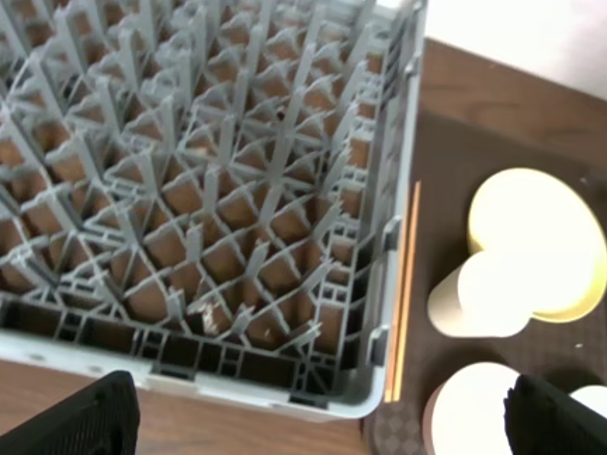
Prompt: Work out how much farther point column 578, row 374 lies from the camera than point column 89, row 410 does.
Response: Around 40.2 cm

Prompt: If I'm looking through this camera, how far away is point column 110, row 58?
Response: Around 46.6 cm

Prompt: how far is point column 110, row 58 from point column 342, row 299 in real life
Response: Around 33.4 cm

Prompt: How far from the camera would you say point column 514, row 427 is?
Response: Around 9.1 cm

